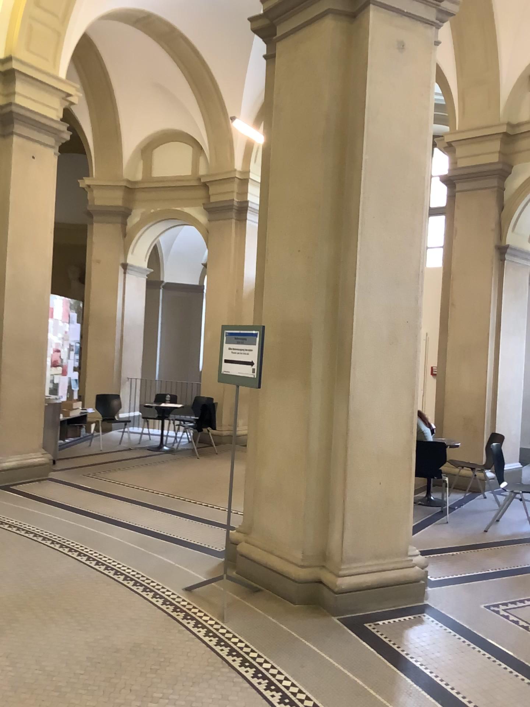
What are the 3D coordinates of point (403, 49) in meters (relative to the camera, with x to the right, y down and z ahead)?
(0.92, -2.03, 3.96)

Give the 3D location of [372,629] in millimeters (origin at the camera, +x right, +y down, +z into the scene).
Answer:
(636, 1662, 3512)

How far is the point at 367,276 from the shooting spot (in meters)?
3.88

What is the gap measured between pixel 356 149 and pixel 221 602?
3.05m

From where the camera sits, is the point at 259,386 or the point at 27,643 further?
the point at 259,386

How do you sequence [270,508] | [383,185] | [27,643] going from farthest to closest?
[270,508] > [383,185] > [27,643]

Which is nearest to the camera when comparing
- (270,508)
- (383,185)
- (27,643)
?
(27,643)

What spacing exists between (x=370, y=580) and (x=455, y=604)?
1.99 ft

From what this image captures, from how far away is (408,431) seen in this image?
4.09 m

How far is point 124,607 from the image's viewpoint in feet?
11.9

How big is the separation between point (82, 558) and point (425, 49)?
437 cm

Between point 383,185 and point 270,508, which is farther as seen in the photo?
point 270,508

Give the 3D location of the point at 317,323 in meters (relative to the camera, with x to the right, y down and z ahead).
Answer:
(0.34, -0.19, 3.93)

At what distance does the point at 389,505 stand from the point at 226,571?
4.11 feet

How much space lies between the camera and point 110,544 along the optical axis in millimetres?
4703

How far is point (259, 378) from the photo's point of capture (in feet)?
13.4

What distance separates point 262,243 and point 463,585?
2.89 meters

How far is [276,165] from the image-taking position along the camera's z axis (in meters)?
4.36

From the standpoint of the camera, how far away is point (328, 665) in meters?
3.08

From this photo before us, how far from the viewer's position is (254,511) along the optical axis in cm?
428

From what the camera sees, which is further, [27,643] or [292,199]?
[292,199]

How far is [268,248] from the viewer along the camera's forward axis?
4.35m

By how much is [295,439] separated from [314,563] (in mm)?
837
